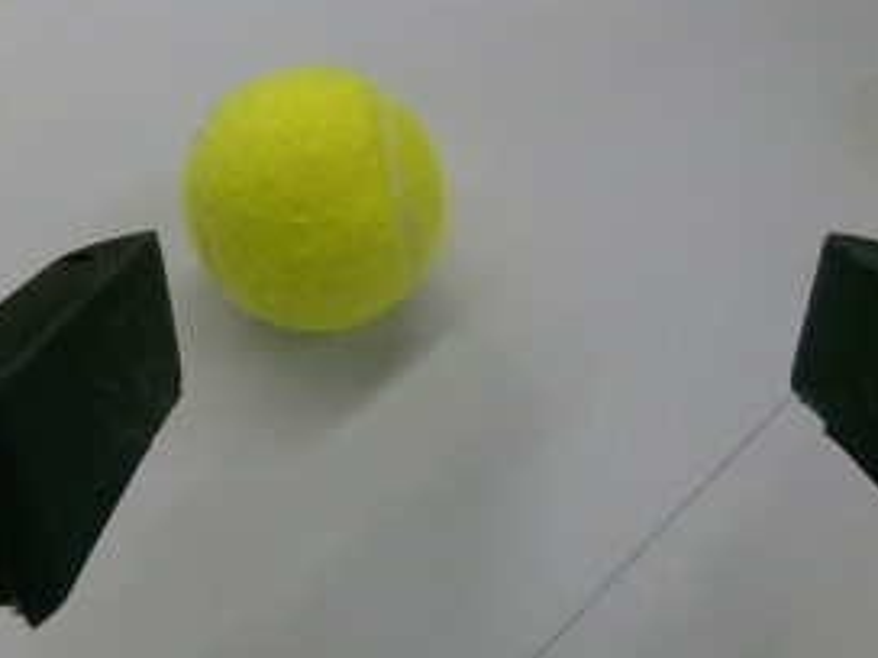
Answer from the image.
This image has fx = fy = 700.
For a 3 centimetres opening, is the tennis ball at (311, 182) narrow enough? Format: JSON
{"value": false}

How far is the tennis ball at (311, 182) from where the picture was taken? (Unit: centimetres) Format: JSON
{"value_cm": 14.8}

